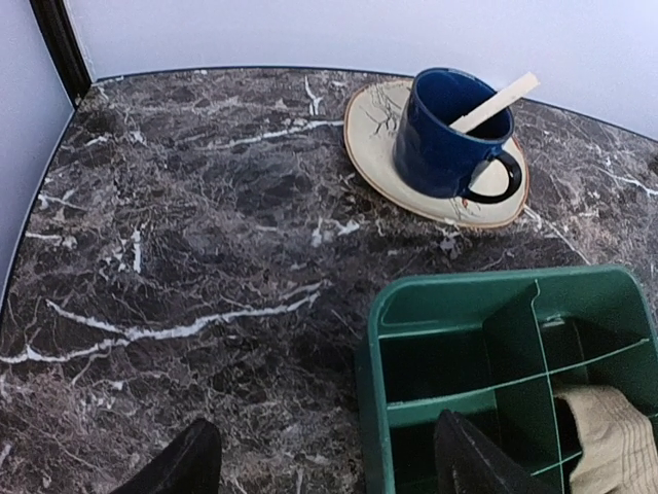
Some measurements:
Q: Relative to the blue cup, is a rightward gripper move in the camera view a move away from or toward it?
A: toward
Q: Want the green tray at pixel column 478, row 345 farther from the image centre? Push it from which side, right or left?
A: left
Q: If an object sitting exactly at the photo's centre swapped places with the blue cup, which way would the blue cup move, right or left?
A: left
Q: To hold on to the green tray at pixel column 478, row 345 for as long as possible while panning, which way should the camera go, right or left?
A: right
